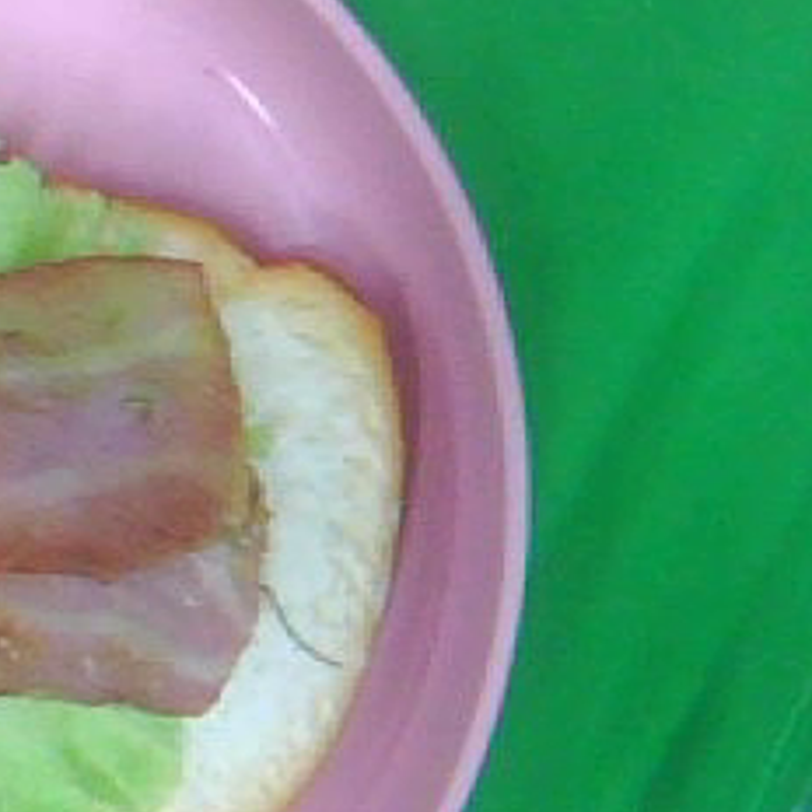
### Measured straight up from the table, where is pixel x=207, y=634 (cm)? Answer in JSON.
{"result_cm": 2.9}

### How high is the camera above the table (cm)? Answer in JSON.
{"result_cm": 27.5}

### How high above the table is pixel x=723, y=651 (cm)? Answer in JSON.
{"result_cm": 0.0}

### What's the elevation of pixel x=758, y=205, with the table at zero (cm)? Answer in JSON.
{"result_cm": 0.0}

